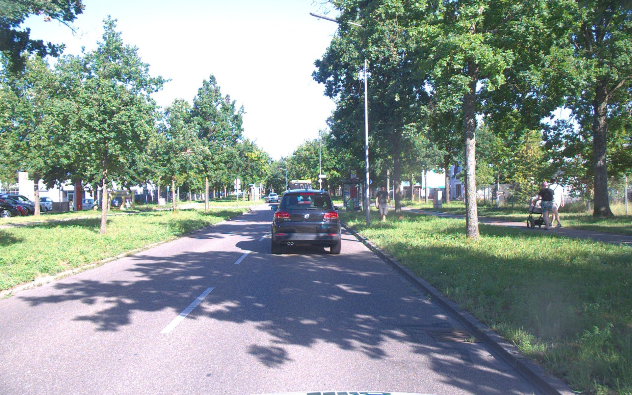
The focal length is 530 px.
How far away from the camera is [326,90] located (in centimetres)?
2705

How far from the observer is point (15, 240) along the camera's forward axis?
18.1 m

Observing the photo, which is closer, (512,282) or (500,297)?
(500,297)

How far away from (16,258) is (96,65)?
10.6 meters

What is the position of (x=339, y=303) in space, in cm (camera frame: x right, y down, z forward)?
(27, 151, 771)

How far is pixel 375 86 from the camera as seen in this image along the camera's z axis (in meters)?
24.7

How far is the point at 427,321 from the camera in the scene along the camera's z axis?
664 centimetres

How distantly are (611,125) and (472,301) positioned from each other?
854 inches

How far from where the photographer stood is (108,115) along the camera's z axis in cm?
1967

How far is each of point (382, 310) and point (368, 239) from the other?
34.2 ft

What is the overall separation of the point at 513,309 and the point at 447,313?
949mm

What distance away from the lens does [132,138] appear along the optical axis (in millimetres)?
19945

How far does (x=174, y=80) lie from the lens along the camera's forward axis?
910 inches

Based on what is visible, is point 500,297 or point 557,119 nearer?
point 500,297

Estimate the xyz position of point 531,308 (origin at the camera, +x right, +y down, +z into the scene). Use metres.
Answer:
(2.38, 1.23, 6.02)

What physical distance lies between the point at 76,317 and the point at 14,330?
30.7 inches

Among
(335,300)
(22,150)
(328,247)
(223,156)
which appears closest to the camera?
(335,300)

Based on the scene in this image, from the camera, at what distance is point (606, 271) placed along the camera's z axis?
904 centimetres

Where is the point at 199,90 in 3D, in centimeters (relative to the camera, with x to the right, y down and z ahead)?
(-1020, -835, 4470)

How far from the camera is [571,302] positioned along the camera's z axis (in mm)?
6486

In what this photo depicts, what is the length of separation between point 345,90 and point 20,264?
57.3 feet

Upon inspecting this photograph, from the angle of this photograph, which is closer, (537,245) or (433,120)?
(537,245)

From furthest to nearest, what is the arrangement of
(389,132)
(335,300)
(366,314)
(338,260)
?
(389,132) > (338,260) > (335,300) > (366,314)
